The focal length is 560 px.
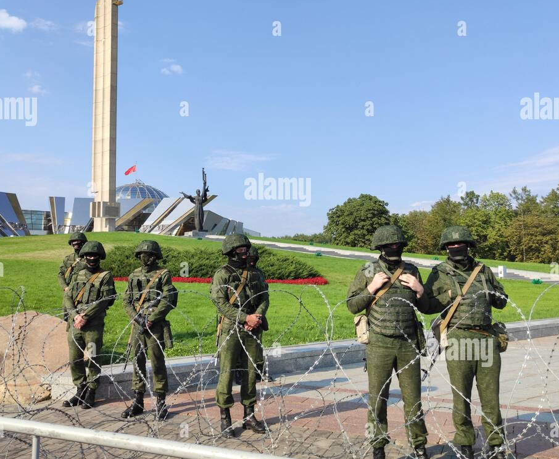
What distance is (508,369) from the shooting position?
10.9 m

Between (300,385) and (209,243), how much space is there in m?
32.2

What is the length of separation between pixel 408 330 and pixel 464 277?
29.8 inches

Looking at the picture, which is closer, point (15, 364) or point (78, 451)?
point (78, 451)

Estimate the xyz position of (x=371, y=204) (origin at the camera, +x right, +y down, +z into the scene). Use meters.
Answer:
(12.32, -3.32, 75.62)

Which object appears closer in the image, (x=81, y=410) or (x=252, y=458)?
(x=252, y=458)

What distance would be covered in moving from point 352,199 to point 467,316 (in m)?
74.8

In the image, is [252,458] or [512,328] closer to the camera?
[252,458]

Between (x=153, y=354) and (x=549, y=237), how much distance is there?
7087 cm

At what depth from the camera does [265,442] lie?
6.14 meters

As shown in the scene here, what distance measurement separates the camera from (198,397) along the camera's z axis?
8209mm

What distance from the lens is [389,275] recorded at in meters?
5.35

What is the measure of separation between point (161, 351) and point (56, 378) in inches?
74.6

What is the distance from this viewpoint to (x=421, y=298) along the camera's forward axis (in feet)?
17.4

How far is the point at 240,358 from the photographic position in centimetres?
689

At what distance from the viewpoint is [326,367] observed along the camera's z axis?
10.9 m

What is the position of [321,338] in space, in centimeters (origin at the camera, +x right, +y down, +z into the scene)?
(97, 252, 1312)

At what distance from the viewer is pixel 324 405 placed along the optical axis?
749 cm

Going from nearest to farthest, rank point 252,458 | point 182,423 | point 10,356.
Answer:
point 252,458 < point 182,423 < point 10,356

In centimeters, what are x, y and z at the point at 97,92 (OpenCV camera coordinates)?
(-1488, -1121, 4581)

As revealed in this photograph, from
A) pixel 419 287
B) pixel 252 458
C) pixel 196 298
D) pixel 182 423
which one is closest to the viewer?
pixel 252 458

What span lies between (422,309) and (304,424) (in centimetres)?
249

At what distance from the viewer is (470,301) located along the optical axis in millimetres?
5262
